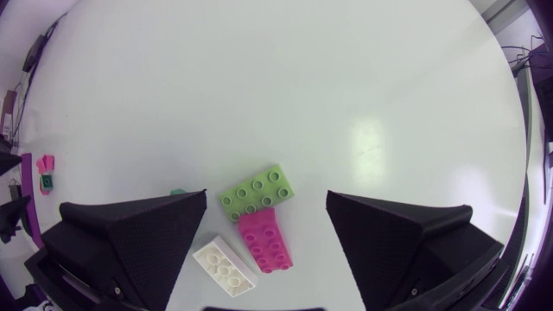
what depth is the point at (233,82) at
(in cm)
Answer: 19.6 cm.
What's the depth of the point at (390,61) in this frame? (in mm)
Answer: Looks like 185 mm.
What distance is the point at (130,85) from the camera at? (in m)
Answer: The camera is 0.209 m from the point at (130,85).
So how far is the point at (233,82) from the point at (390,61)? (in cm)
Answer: 18.4 cm or so.
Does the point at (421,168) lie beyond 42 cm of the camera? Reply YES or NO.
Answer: NO
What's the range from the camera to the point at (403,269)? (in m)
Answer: It's 0.044 m away.
